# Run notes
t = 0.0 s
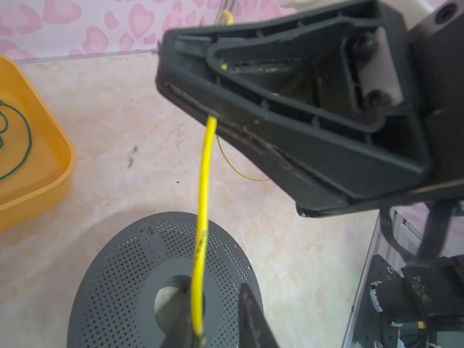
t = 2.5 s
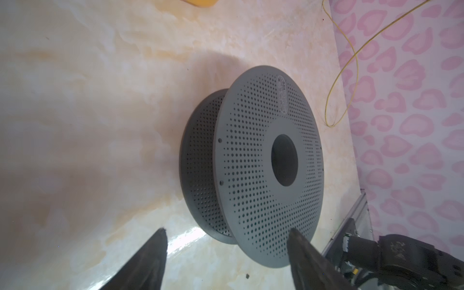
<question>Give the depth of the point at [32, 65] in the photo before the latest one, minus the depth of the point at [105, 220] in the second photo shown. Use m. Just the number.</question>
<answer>0.245</answer>
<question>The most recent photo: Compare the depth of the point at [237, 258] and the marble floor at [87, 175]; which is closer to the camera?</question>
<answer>marble floor at [87, 175]</answer>
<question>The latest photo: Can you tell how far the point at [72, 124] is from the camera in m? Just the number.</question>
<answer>0.124</answer>
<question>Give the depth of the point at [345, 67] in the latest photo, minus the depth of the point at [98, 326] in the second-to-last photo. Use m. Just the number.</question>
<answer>0.449</answer>
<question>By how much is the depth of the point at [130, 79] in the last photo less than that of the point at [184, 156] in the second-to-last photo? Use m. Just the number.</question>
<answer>0.267</answer>
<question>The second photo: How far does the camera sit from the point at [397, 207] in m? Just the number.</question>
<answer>0.578</answer>
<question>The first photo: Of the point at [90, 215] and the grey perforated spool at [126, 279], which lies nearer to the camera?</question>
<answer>grey perforated spool at [126, 279]</answer>
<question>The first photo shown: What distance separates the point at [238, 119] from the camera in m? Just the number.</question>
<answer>0.064</answer>
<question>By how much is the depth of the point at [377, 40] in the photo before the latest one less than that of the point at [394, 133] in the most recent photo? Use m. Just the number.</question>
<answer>0.483</answer>
